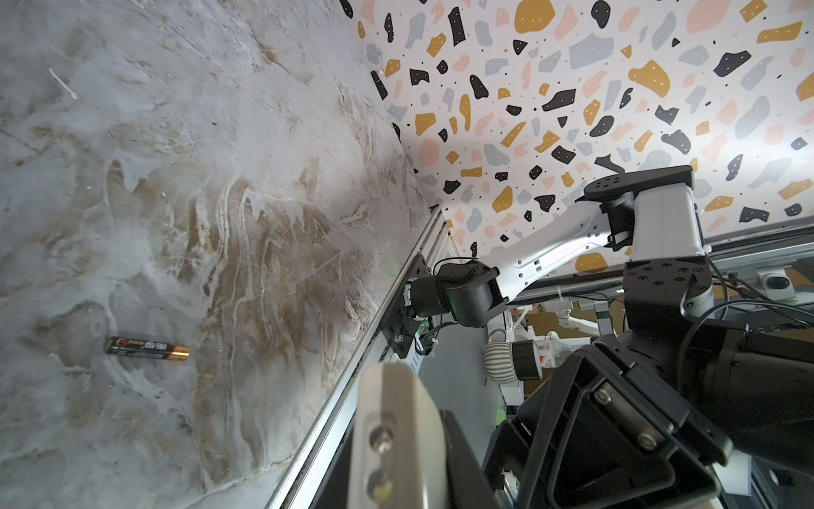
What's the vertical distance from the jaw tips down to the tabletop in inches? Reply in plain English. I'd estimate 7.6 inches.
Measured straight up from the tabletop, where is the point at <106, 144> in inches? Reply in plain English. Its height is 0.0 inches.
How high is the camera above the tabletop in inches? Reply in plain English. It's 9.9 inches up.
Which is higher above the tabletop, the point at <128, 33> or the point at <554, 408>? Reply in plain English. It's the point at <554, 408>.
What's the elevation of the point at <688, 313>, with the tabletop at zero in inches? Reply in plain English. It's 12.5 inches up.
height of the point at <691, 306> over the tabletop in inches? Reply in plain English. Its height is 12.7 inches.
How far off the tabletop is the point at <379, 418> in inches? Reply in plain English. It's 8.2 inches up.
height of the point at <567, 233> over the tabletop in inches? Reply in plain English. It's 10.2 inches up.
